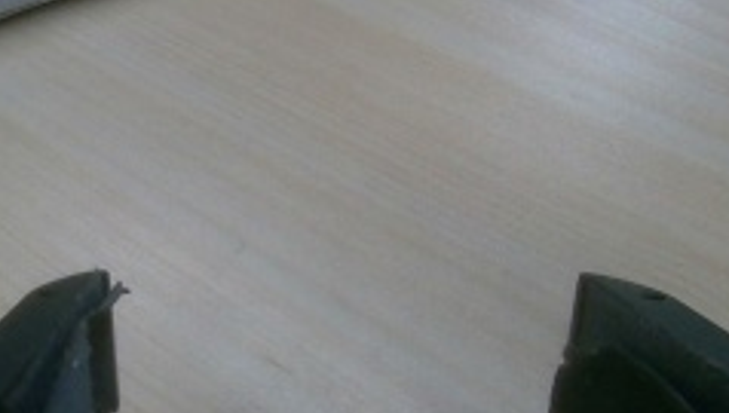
Query: What's the range from the camera to the spot at <473, 221>?
Result: approximately 15.3 cm
Query: the camera and the spot at <246, 105> more than 10 cm apart? True or false?
Result: true
Query: How far back from the lens is the spot at <638, 169>?
Result: approximately 16.5 cm
Query: Out of the spot at <372, 334> and the spot at <604, 126>, which is closer in?
Result: the spot at <372, 334>
Query: Please determine how far apart the spot at <372, 334> and the spot at <638, 169> are.
Result: approximately 7.7 cm
